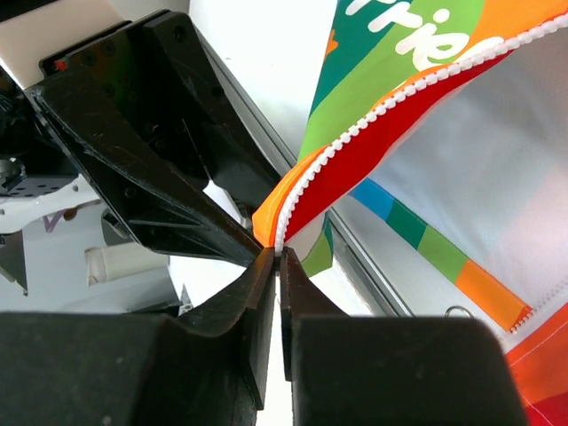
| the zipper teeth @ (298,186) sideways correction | 0.8 centimetres to the right |
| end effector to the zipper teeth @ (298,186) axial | 1.3 centimetres |
